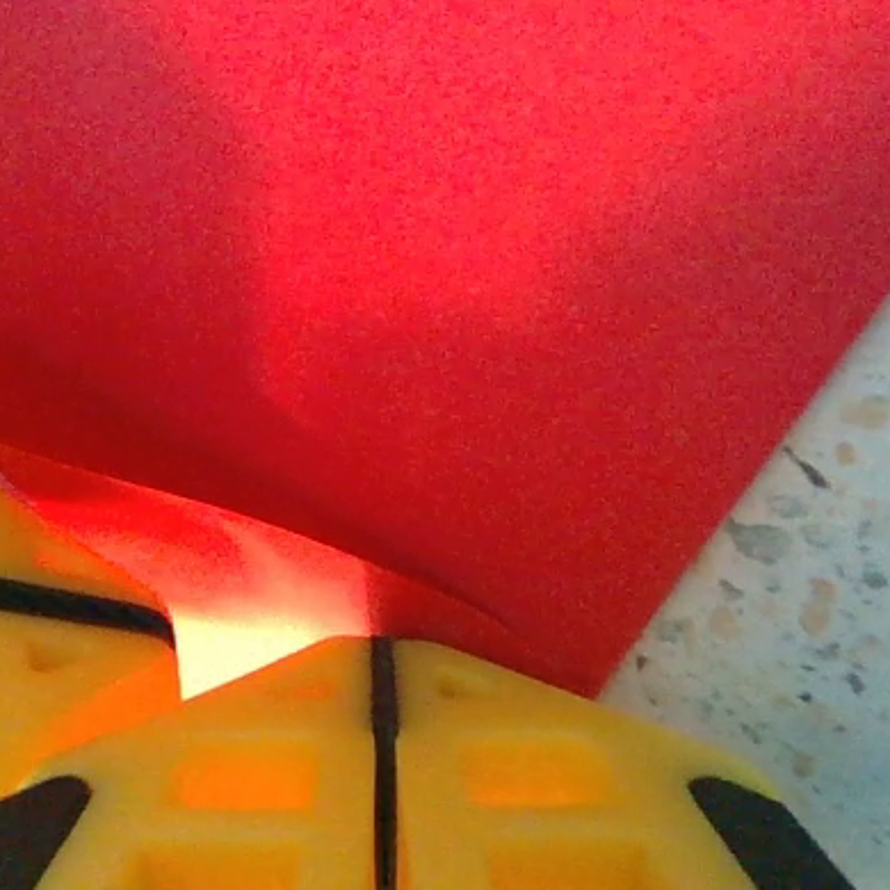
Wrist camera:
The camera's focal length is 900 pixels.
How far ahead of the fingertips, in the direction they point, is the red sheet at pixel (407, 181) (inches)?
0.3
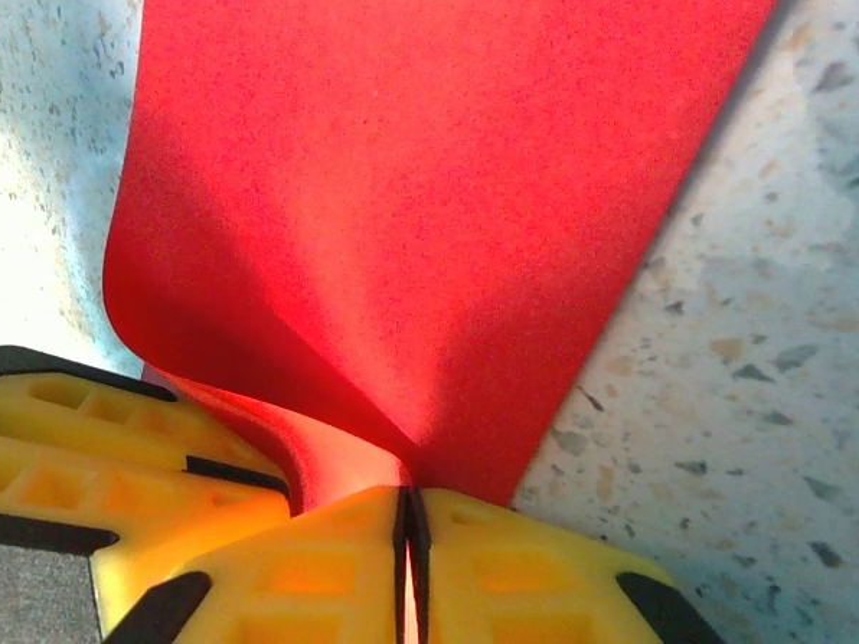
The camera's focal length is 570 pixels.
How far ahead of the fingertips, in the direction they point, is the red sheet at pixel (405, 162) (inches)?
0.3
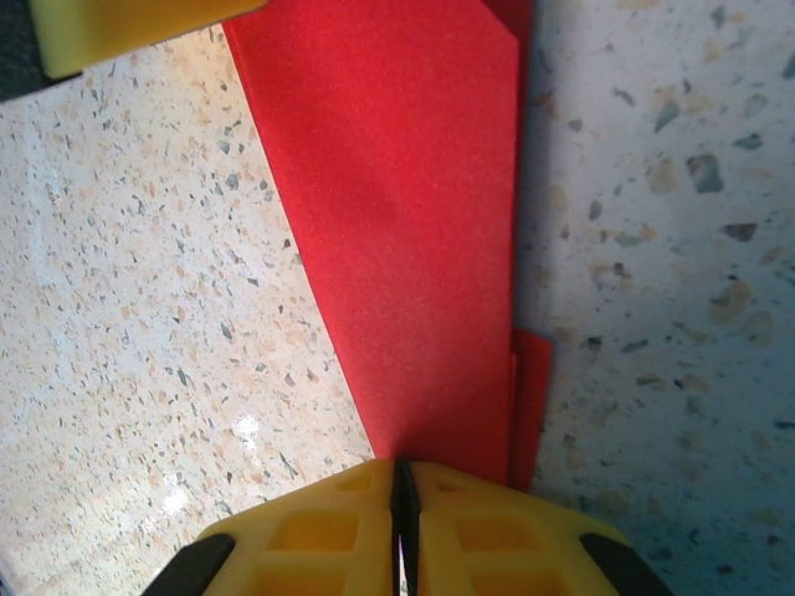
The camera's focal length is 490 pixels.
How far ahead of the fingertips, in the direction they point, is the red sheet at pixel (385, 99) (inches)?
0.4
